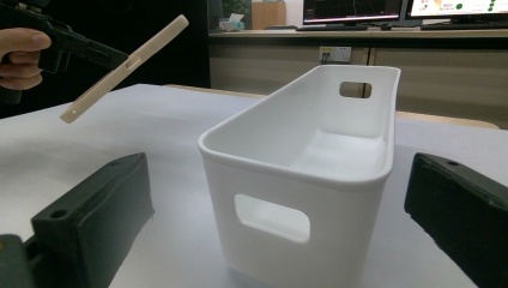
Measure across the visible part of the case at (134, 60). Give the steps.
Physical size ≈ 16.8 cm
Opposite edges: (62, 120), (186, 18)
Size in the image = √((186 − 62)² + (120 − 18)²) = 161 px
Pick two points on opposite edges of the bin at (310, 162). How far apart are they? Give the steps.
Physical size ≈ 8.8 cm
Opposite edges: (205, 172), (386, 179)
Size in the image = √((386 − 205)² + (179 − 172)²) = 181 px
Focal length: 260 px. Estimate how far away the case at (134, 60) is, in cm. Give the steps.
Distance from the camera = focal length × physical size ÷ size in the image = 260 × 16.8 ÷ 161 = 27.1 cm
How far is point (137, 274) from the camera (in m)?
0.179
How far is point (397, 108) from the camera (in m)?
1.422
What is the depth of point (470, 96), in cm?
124.8
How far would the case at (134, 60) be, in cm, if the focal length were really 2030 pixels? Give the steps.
Distance from the camera = focal length × physical size ÷ size in the image = 2030 × 16.8 ÷ 161 = 211.8 cm
